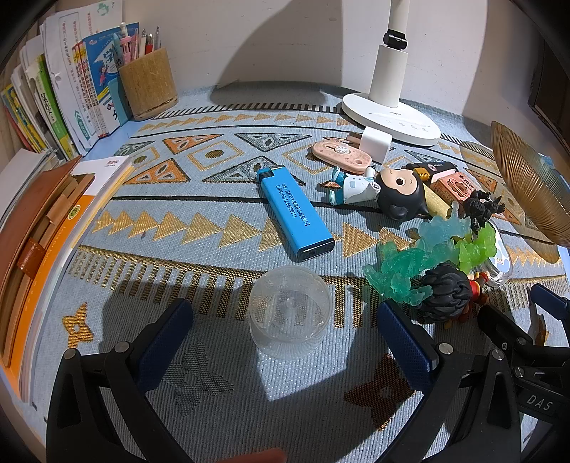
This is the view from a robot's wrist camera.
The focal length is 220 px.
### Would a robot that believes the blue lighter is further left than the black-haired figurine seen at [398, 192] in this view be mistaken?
no

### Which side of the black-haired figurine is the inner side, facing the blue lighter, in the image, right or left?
left

